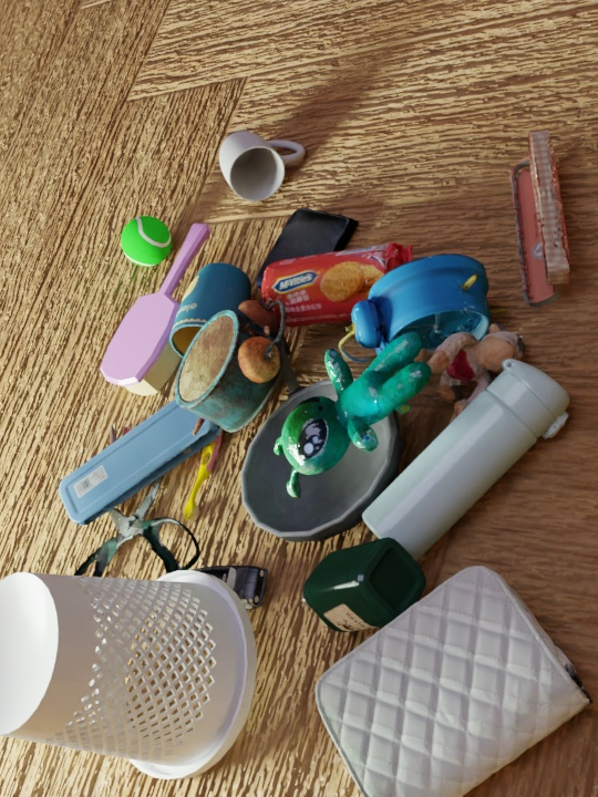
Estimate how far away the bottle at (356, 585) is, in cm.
90.0
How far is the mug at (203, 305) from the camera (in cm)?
118.4
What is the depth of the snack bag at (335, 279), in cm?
107.7
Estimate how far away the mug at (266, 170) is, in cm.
128.3
